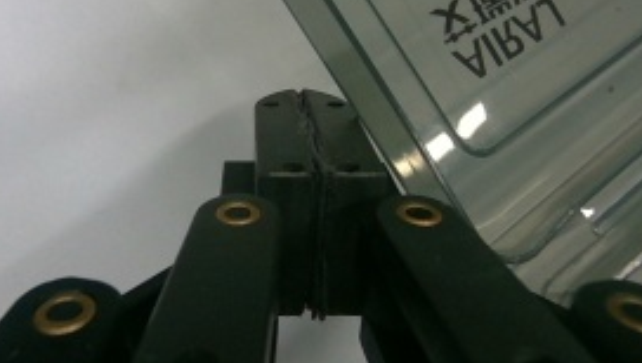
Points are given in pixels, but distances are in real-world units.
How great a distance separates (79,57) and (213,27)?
0.033 metres

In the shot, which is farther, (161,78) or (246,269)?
(161,78)

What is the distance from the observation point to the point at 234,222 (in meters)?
0.074

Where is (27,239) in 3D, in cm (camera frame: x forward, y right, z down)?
(9.9, -6.0, 1.2)

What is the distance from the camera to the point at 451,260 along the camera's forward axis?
69mm

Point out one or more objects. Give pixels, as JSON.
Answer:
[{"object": "printed lid", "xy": [518, 24]}]

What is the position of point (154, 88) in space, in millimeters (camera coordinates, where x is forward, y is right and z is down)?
(115, -39, -22)

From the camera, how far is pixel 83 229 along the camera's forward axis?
0.102 meters

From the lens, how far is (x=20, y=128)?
0.105 m

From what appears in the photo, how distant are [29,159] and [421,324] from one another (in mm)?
87

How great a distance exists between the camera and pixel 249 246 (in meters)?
0.070

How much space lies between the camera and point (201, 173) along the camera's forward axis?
0.111 meters

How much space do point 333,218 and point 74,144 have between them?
0.205ft

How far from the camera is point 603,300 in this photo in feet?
0.215

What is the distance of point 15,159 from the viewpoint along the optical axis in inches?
4.06

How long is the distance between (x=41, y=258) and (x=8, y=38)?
0.173ft

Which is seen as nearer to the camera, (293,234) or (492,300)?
(492,300)
